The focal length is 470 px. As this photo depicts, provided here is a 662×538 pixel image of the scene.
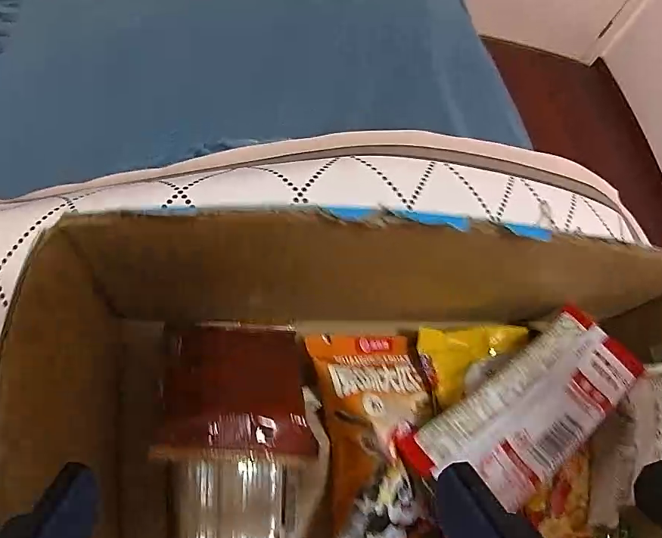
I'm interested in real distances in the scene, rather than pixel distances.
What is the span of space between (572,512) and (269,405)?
17.2cm

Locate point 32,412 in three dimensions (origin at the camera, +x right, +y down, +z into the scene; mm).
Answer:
(-89, 41, 114)

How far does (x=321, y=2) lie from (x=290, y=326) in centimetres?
86.5

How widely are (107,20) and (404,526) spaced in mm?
953

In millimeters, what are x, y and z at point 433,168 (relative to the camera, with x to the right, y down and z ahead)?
(69, -68, 304)

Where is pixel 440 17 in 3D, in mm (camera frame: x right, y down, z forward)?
(261, -569, 923)

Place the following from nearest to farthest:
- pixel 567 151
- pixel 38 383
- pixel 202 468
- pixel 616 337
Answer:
pixel 38 383, pixel 202 468, pixel 616 337, pixel 567 151

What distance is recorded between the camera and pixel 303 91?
29.84 inches

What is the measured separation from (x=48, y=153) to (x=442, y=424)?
711 millimetres

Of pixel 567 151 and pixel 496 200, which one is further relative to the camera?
pixel 567 151

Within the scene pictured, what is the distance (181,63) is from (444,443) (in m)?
0.769

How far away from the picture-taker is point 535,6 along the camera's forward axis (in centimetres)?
151.2

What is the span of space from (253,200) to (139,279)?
0.103 metres

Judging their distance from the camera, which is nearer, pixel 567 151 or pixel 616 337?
pixel 616 337

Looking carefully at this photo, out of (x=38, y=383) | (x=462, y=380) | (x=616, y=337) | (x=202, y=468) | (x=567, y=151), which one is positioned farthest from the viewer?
(x=567, y=151)

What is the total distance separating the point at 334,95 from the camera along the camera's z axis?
76.7 cm

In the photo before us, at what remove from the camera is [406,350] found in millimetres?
236

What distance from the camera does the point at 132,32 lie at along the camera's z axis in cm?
75.0

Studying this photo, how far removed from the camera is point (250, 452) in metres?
0.162

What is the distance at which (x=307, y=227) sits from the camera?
5.71 inches

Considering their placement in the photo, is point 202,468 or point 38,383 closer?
point 38,383

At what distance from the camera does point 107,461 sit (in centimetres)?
17.0

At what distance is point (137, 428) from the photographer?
0.194m
